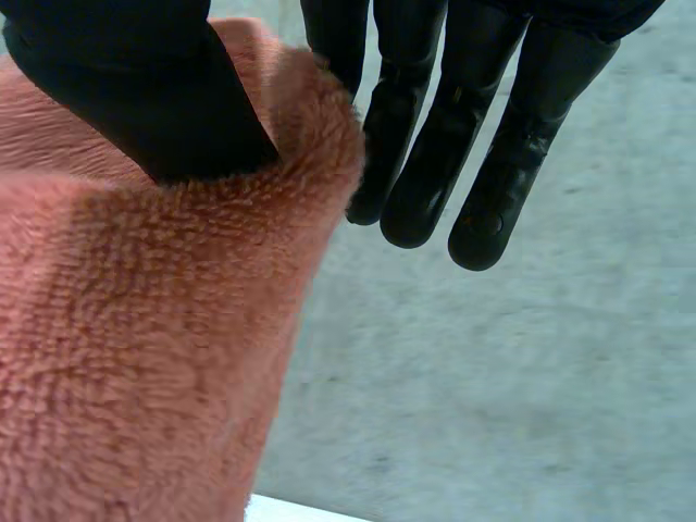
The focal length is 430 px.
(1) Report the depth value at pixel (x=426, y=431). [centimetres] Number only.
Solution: 53.7
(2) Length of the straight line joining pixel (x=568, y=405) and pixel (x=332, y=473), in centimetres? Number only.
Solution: 30.6
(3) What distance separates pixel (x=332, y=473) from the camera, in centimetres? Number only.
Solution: 55.4
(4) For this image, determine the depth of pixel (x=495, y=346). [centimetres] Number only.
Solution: 52.8
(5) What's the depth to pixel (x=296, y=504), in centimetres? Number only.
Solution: 55.7
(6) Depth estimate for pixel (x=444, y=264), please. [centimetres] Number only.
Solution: 54.3
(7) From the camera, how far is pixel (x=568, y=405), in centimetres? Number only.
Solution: 51.0
